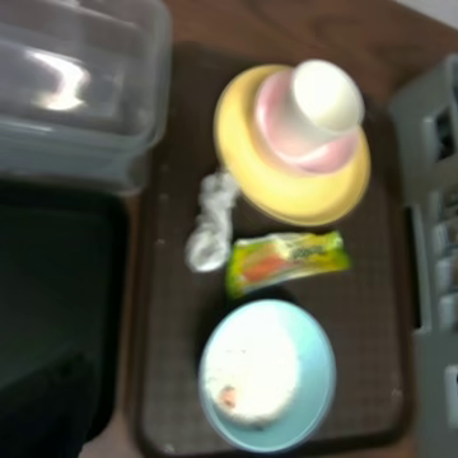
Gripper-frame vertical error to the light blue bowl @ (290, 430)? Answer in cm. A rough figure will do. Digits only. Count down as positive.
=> 24
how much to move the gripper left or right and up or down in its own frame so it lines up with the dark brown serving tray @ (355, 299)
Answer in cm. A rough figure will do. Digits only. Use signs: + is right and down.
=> (9, 20)
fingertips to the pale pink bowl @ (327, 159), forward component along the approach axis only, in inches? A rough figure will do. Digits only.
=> 14
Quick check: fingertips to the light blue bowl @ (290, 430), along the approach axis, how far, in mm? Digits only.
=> 175
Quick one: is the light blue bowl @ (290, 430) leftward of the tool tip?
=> no
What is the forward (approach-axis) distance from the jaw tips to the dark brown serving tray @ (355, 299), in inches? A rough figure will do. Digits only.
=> 12
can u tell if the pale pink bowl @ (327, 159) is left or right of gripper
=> right
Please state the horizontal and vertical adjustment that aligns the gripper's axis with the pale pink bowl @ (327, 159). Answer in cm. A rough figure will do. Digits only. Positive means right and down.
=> (5, 5)
